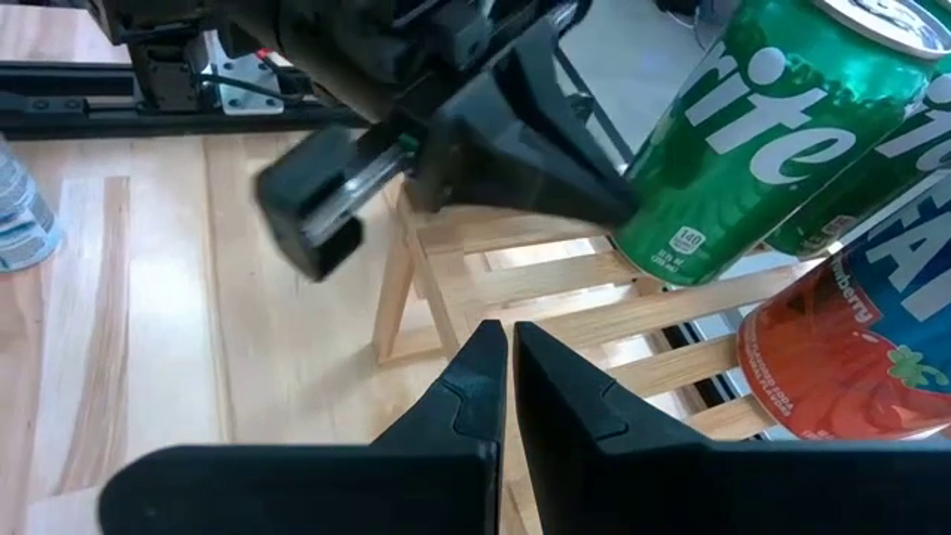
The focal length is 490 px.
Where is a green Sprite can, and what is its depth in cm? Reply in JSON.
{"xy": [807, 82], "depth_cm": 15.3}
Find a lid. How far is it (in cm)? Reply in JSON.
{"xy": [896, 23], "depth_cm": 14.7}
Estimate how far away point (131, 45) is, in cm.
36.2
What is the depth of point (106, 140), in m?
0.40
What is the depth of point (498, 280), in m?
0.21
